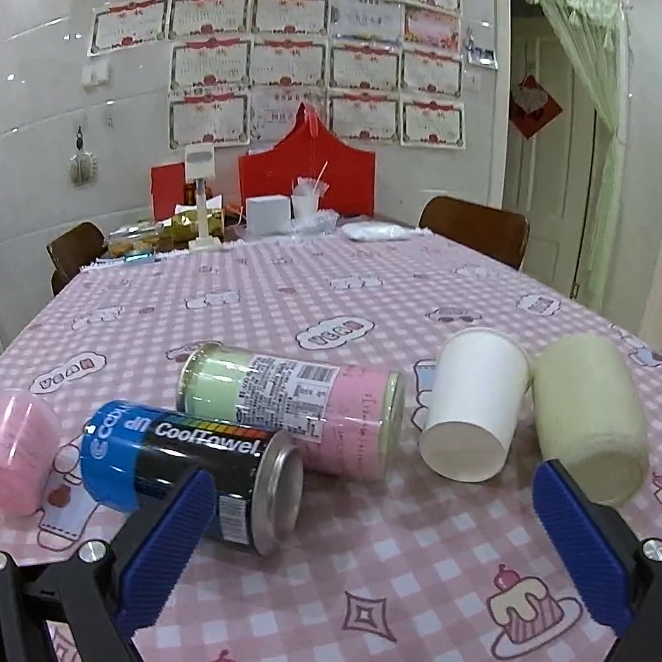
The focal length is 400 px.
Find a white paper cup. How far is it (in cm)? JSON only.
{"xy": [475, 404], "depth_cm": 22.2}
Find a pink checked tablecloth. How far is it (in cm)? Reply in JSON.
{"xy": [369, 568], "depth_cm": 18.2}
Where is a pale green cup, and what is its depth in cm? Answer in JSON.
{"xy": [591, 420], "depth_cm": 19.2}
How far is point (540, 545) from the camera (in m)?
0.191
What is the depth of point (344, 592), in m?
0.169
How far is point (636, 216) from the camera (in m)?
1.745
